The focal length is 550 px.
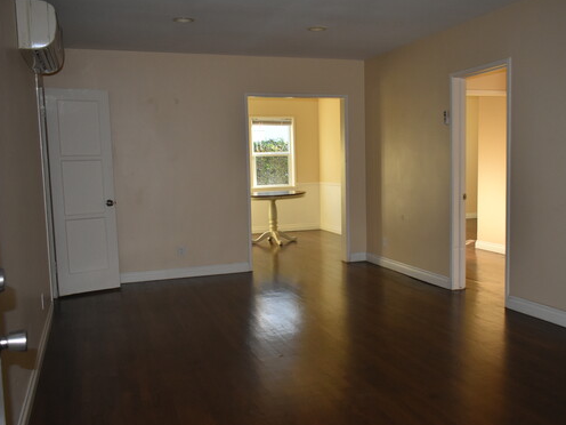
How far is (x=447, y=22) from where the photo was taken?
16.7 ft

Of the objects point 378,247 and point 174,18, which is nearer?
point 174,18

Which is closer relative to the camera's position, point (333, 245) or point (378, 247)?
point (378, 247)

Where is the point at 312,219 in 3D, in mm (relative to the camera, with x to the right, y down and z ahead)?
(564, 144, 10563)

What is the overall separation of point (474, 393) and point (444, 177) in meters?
2.88

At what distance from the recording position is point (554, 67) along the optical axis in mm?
4158

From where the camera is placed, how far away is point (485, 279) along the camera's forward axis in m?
5.92

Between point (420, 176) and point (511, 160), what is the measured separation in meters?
1.41

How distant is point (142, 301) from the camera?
553 cm

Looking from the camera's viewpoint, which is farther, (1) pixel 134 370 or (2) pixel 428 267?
(2) pixel 428 267

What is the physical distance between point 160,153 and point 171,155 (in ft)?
0.43

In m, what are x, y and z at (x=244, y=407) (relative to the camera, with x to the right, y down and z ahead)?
(-0.21, 1.07, 3.00)

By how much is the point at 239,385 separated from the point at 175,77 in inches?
164

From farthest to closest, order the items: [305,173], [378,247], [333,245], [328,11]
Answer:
[305,173] → [333,245] → [378,247] → [328,11]

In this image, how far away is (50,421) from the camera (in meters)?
2.96

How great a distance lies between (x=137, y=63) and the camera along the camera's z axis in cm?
627

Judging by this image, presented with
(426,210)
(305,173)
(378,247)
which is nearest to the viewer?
(426,210)

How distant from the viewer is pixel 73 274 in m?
5.82

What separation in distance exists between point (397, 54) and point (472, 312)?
312 centimetres

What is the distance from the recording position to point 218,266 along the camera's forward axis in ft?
22.1

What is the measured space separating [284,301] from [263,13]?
262cm

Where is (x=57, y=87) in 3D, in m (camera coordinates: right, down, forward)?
(-2.39, -1.33, 5.98)

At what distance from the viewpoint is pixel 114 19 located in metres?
4.87
